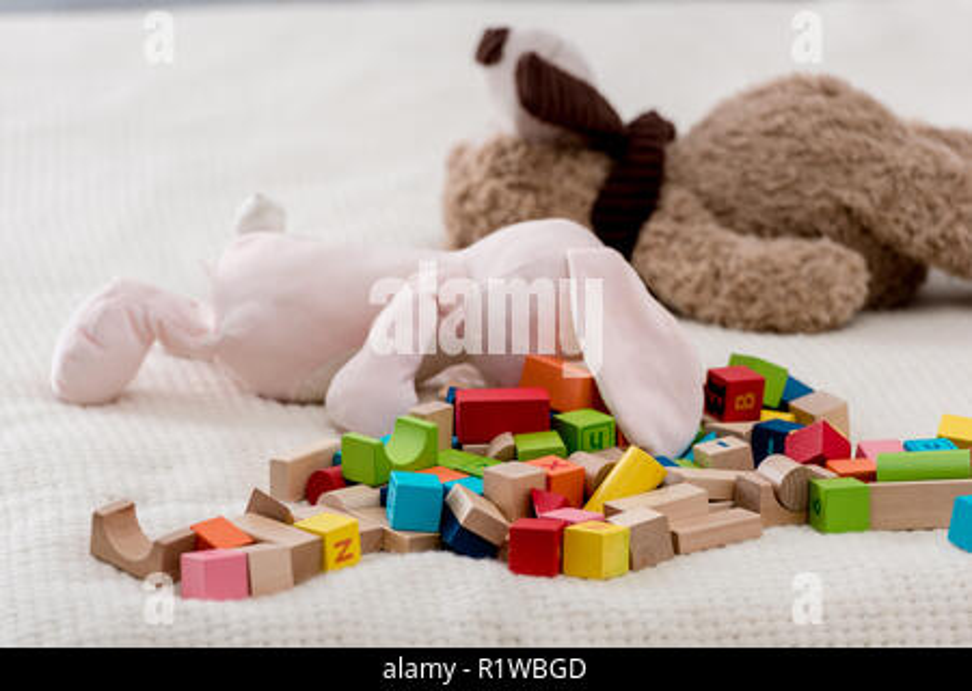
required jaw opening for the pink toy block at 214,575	1.1 inches
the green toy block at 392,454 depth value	36.0 inches
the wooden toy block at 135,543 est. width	1.2 inches
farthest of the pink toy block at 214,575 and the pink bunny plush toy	the pink bunny plush toy
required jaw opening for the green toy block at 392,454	1.0 inches
